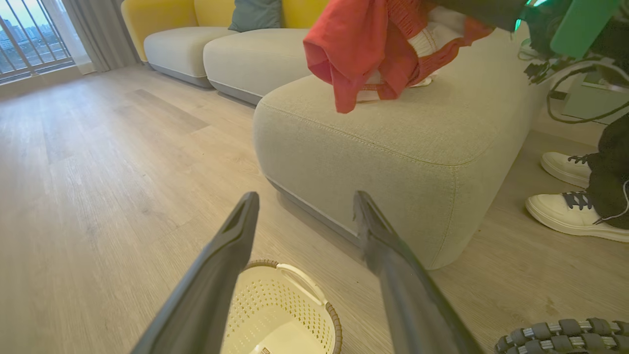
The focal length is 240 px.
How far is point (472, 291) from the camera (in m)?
0.526
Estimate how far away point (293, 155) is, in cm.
55.8
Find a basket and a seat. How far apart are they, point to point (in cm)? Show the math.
Basket: at (275, 315), depth ≈ 50.0 cm
Seat: at (393, 147), depth ≈ 39.5 cm
Offset in the image plane ≈ 40.0 cm
Depth offset = 50.0 − 39.5 = 10.5 cm
Distance = √(offset in the image plane² + depth offset²) = √(40.0² + 10.5²) = 41.4 cm
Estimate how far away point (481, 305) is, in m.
0.501
